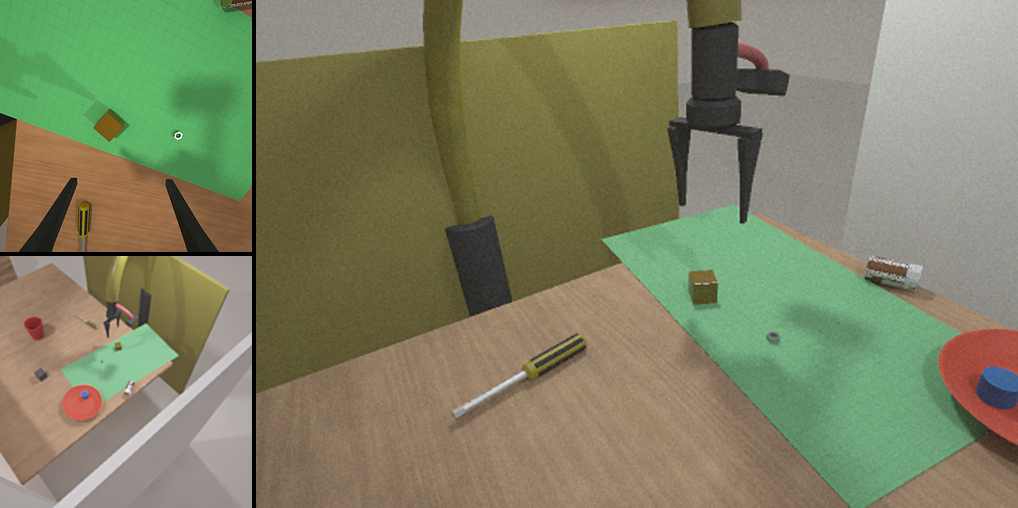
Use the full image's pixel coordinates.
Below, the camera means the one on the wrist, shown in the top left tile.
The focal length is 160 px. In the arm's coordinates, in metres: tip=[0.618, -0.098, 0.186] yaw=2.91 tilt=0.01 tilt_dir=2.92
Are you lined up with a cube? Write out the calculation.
Cube: at (109, 125)
Going straight down, the gripper lands at: (122, 129)
Offset right in the image ≈ -0.019 m
Offset up in the image ≈ 0.018 m
Image right, in the arm's axes = (cos(yaw), sin(yaw)) = (cos(2.91), sin(2.91)) = (-0.973, 0.230)
Image up, in the arm's axes = (-sin(yaw), cos(yaw)) = (-0.230, -0.973)
Move = offset right × image right + offset up × image up = -0.019 × (-0.973, 0.230) + 0.018 × (-0.230, -0.973) = (0.014, -0.022) m
Goal = tip + move = (0.618, -0.098) + (0.014, -0.022) = (0.632, -0.120) m
Distance to move = √(0.014² + (-0.022)²) = 0.026 m
Lined up (within 0.02 m)? 0.026 ≥ 0.02, so no
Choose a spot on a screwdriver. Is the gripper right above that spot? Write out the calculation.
Screwdriver: at (83, 223)
Going straight down, the gripper lands at: (122, 129)
Offset right in the image ≈ -0.072 m
Offset up in the image ≈ -0.184 m
Image right, in the arm's axes = (cos(yaw), sin(yaw)) = (cos(2.91), sin(2.91)) = (-0.973, 0.230)
Image up, in the arm's axes = (-sin(yaw), cos(yaw)) = (-0.230, -0.973)
Move = offset right × image right + offset up × image up = -0.072 × (-0.973, 0.230) + (-0.184) × (-0.230, -0.973) = (0.112, 0.162) m
Goal = tip + move = (0.618, -0.098) + (0.112, 0.162) = (0.730, 0.064) m
Distance to move = √(0.112² + 0.162²) = 0.197 m
Lined up (within 0.02 m)? 0.197 ≥ 0.02, so no
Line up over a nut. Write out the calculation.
Nut: at (179, 136)
Going straight down, the gripper lands at: (122, 129)
Offset right in the image ≈ 0.095 m
Offset up in the image ≈ -0.010 m
Image right, in the arm's axes = (cos(yaw), sin(yaw)) = (cos(2.91), sin(2.91)) = (-0.973, 0.230)
Image up, in the arm's axes = (-sin(yaw), cos(yaw)) = (-0.230, -0.973)
Move = offset right × image right + offset up × image up = 0.095 × (-0.973, 0.230) + (-0.010) × (-0.230, -0.973) = (-0.090, 0.032) m
Goal = tip + move = (0.618, -0.098) + (-0.090, 0.032) = (0.528, -0.066) m
Distance to move = √((-0.090)² + 0.032²) = 0.096 m
Lined up before moving (within 0.02 m)? 0.096 ≥ 0.02, so no
